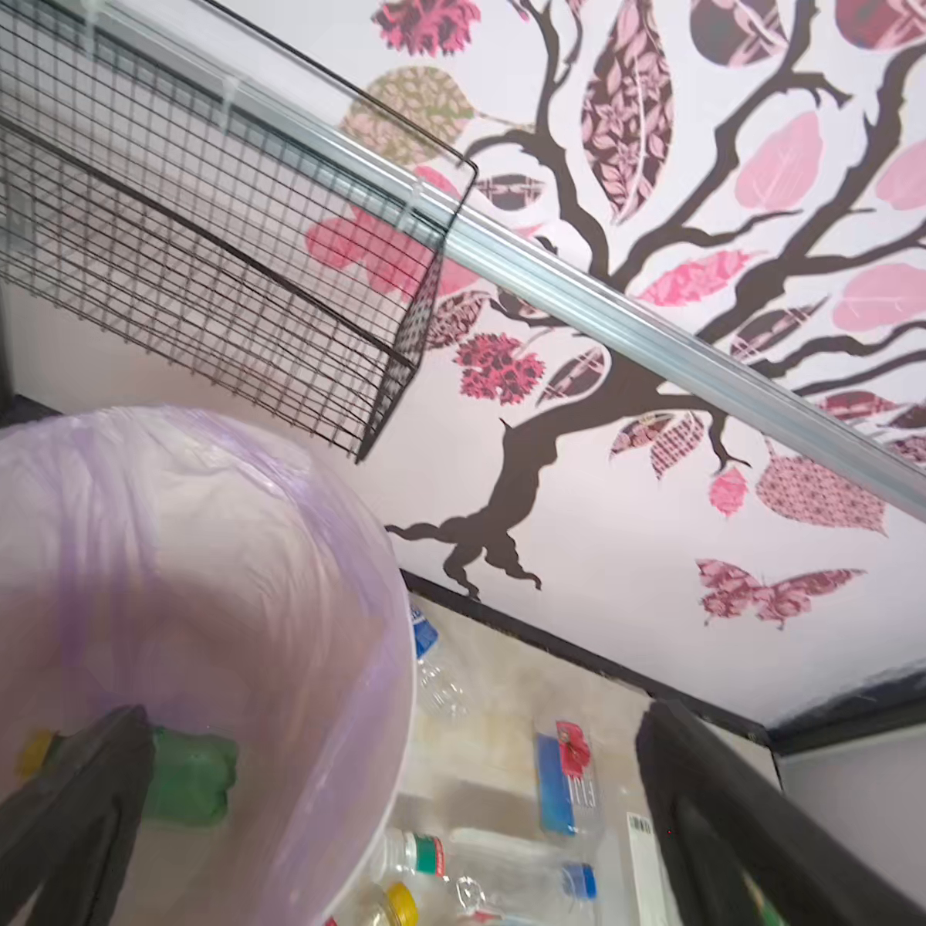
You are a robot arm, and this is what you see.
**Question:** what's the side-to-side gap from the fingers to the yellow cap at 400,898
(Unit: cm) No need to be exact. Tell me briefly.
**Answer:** About 1 cm to the right, I think.

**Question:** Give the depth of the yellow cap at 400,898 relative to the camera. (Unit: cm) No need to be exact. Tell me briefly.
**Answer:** Looks like 43 cm.

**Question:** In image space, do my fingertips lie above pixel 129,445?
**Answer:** No.

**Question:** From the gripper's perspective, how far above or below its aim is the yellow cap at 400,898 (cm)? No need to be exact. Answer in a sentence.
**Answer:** That's 42 cm down, gripper frame.

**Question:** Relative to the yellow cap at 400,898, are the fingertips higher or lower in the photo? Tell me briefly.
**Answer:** The fingertips are higher in the photo.

